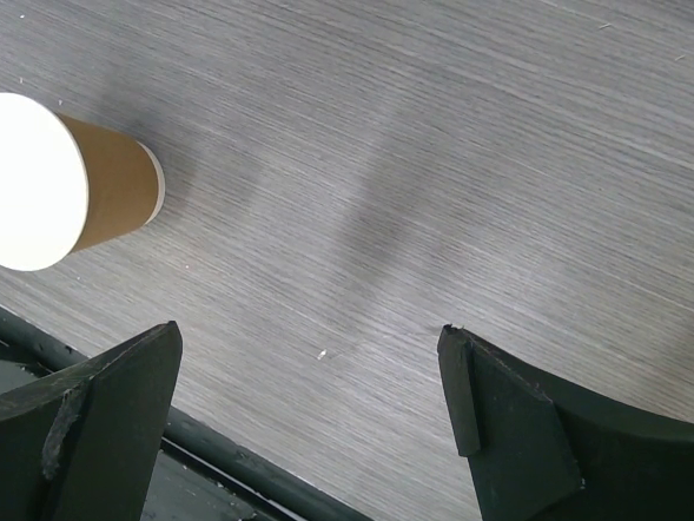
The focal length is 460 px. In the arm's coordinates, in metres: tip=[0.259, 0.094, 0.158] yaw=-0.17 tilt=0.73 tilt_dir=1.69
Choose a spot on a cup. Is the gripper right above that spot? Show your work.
Cup: at (46, 185)
Where the gripper would land: (372, 271)
Error right in the image ~ -0.150 m
Error up in the image ~ 0.050 m
Image right, in the arm's axes = (cos(yaw), sin(yaw)) = (cos(-0.17), sin(-0.17)) = (0.986, -0.169)
Image up, in the arm's axes = (-sin(yaw), cos(yaw)) = (0.169, 0.986)
Move = error right * image right + error up * image up = -0.150 * (0.986, -0.169) + 0.050 * (0.169, 0.986) = (-0.139, 0.075) m
Goal = tip + move = (0.259, 0.094) + (-0.139, 0.075) = (0.120, 0.169) m
Distance to move = sqrt((-0.139)**2 + 0.075**2) = 0.158 m
Lined up (within 0.02 m)? 0.158 >= 0.02, so no
